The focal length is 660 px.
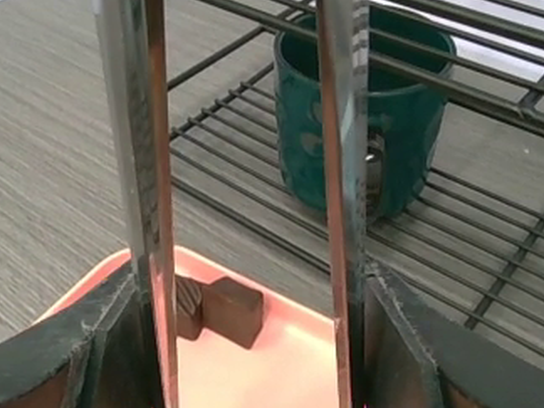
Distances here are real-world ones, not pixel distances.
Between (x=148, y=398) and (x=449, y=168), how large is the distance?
309 mm

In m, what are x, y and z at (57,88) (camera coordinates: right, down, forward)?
(-0.157, -0.085, 0.482)

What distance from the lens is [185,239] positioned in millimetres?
365

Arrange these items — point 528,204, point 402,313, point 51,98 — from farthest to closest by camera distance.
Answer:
1. point 51,98
2. point 528,204
3. point 402,313

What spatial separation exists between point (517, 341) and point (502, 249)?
6.0 centimetres

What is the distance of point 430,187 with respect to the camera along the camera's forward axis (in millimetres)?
381

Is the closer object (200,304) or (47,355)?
(47,355)

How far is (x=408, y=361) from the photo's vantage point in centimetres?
9.1

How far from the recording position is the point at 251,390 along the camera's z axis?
29.1 centimetres

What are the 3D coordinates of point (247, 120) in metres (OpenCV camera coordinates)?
(-0.016, -0.056, 0.439)

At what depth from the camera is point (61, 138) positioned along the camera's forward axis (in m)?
0.437

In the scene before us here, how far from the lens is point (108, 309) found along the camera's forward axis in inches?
4.30

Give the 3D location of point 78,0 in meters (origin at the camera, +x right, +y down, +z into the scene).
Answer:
(-0.174, -0.182, 0.586)

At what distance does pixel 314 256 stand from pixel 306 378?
73 millimetres

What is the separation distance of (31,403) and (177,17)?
20.56 inches

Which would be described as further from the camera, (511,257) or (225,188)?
(225,188)

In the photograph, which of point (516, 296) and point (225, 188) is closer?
point (516, 296)

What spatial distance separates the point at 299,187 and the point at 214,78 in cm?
16.5

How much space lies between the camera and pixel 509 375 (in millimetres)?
84

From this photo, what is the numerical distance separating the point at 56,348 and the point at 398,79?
9.45 inches

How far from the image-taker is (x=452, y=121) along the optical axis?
1.419 feet

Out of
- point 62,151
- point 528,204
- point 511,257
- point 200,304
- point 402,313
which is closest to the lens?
point 402,313

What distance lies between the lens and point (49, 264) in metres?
0.354
